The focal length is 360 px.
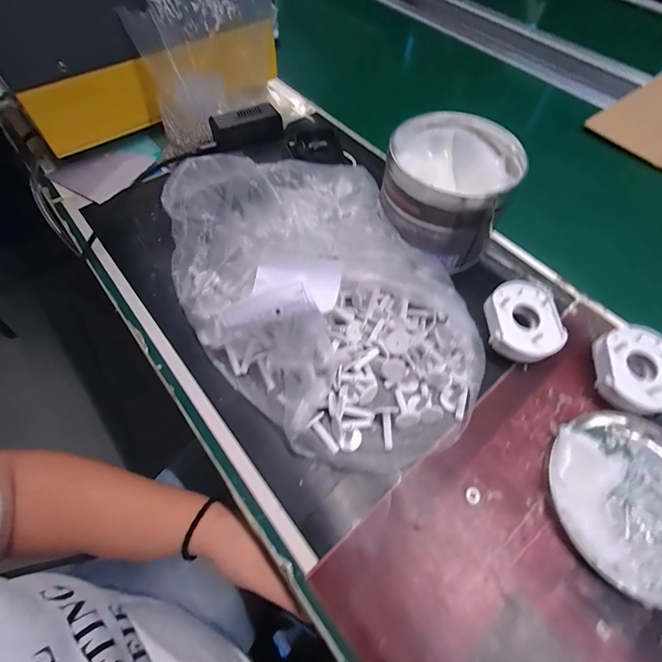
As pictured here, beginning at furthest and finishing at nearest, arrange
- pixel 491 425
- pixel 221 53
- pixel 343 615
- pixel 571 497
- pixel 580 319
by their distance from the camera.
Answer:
pixel 221 53
pixel 580 319
pixel 491 425
pixel 571 497
pixel 343 615

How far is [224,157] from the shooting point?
14.00 inches

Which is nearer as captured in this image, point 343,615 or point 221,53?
point 343,615

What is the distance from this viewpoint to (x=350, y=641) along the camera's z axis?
0.751ft

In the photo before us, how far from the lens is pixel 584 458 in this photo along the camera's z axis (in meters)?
0.272

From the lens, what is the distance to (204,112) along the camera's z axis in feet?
1.436

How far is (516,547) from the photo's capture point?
0.849ft

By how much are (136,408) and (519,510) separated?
1898mm

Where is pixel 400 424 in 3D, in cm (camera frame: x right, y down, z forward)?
(5.8, 7.8, 30.1)

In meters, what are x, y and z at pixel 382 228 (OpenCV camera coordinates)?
(0.053, -0.105, 0.369)

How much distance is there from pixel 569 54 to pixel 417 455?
1098mm

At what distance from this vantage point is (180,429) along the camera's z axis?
188.3 centimetres

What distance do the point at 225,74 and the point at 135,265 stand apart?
28.2 cm

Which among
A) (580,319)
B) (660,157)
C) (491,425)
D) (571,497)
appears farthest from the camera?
(660,157)

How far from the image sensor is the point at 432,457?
0.288 meters

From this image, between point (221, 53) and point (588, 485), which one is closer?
point (588, 485)

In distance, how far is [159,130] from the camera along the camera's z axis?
491 millimetres

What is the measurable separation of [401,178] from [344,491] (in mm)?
276

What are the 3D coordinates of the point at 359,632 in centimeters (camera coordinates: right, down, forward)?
(1.8, 19.4, 23.1)

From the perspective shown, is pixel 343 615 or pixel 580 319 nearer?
pixel 343 615

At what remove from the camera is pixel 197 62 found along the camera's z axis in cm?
42.2

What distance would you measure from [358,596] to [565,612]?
0.457 ft

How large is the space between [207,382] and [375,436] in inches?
5.97
